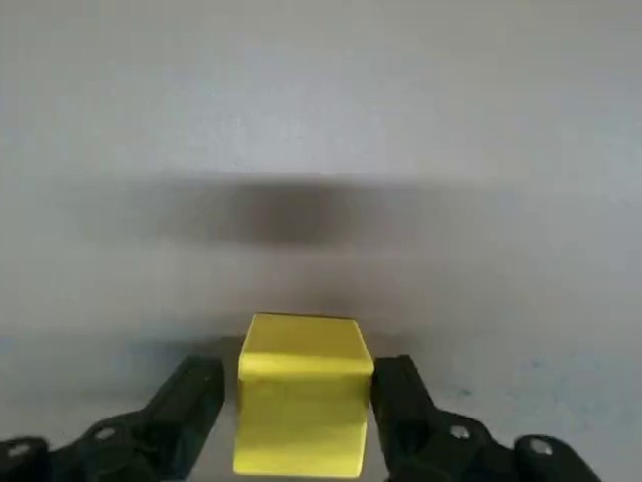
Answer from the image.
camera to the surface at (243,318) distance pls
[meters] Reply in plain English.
Maybe 0.185 m.
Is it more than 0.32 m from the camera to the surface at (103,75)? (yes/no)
No
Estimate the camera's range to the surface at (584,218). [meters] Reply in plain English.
Estimated at 0.187 m.
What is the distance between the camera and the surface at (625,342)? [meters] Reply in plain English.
Depth: 0.200 m.
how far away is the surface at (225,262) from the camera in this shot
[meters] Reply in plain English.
Close to 0.180 m.
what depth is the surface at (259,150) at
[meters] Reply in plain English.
I'd say 0.172 m.
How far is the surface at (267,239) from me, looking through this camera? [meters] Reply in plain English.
It's roughly 0.179 m from the lens.
